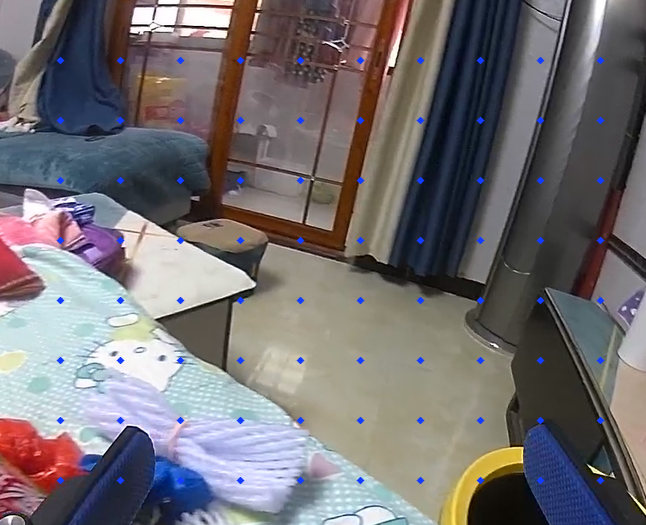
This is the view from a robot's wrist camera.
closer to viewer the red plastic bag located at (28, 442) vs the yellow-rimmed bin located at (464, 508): the red plastic bag
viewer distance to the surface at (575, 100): 4.8 feet
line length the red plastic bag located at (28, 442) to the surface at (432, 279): 7.2 feet
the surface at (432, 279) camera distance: 7.4 feet
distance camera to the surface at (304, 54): 7.5 feet
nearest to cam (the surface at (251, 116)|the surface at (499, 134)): the surface at (499, 134)
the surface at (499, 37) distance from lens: 5.7 feet
